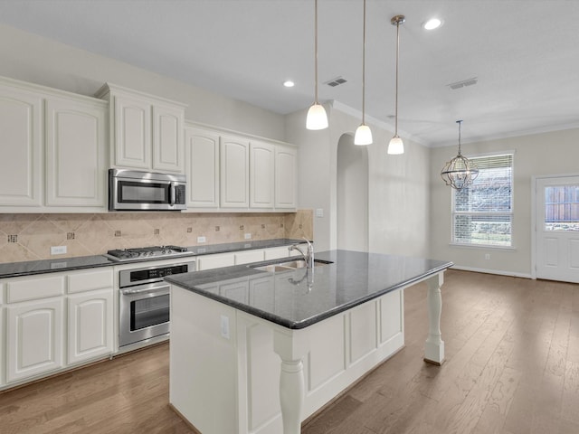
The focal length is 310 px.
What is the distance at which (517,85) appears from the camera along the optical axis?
3836mm

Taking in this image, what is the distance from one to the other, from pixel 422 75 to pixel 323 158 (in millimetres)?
1567

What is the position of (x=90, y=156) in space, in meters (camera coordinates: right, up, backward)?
(-1.80, 0.54, -2.78)

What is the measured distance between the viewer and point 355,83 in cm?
378

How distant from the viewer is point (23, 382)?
232cm

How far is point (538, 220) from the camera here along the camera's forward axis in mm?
5922

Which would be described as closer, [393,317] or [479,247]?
[393,317]

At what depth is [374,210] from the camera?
5.33 metres

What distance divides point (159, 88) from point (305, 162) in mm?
2149

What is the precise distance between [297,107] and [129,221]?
9.22ft

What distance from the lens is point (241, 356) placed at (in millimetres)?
1574

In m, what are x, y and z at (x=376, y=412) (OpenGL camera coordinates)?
(0.59, -1.32, -2.08)

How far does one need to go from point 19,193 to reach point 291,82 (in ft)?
9.55

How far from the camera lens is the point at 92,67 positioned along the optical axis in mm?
3064

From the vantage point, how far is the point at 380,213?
547cm

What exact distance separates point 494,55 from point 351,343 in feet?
10.2

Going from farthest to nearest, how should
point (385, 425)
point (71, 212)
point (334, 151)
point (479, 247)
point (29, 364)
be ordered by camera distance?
point (479, 247)
point (334, 151)
point (71, 212)
point (29, 364)
point (385, 425)

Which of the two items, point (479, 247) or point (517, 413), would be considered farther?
point (479, 247)

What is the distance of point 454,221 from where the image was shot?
7062 millimetres

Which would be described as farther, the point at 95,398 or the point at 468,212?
the point at 468,212

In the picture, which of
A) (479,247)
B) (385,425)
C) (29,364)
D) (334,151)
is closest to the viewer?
(385,425)

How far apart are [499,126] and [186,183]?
567 centimetres

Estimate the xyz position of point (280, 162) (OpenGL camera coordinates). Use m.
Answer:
(-0.14, 0.80, -4.50)
